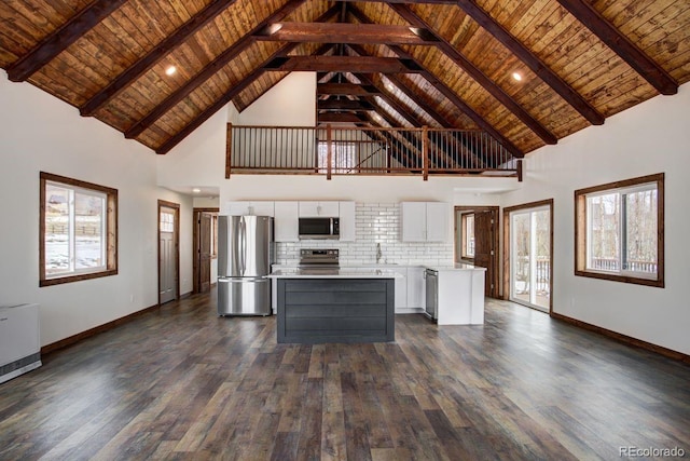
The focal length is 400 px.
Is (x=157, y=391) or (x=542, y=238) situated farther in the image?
(x=542, y=238)

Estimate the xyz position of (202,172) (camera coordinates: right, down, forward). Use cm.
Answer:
(-258, -105, 723)

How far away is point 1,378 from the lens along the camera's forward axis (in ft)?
11.6

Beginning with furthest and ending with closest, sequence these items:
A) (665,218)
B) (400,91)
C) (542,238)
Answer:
(400,91) → (542,238) → (665,218)

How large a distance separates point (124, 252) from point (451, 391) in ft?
17.4

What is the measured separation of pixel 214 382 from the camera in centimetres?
362

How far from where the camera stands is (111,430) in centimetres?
272

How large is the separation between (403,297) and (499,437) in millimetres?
4352

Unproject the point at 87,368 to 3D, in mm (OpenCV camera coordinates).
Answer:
(-2575, 1382, 4000)

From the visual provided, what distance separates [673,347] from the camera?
171 inches

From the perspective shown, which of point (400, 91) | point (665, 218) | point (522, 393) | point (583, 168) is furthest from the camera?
point (400, 91)

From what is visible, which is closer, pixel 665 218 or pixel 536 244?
pixel 665 218

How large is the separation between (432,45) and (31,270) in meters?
6.09

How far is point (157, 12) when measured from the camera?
15.0 feet

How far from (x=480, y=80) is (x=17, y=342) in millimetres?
6623

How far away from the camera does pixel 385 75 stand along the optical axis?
861 centimetres

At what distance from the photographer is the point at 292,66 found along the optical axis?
7.13 meters

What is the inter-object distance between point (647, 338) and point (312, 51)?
305 inches

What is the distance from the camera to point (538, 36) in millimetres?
4941

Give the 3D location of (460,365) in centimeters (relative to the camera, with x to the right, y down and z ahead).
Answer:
(120, 140, 414)

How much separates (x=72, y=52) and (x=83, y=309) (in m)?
3.12

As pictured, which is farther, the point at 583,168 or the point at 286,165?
the point at 286,165

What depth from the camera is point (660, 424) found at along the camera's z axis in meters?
2.79
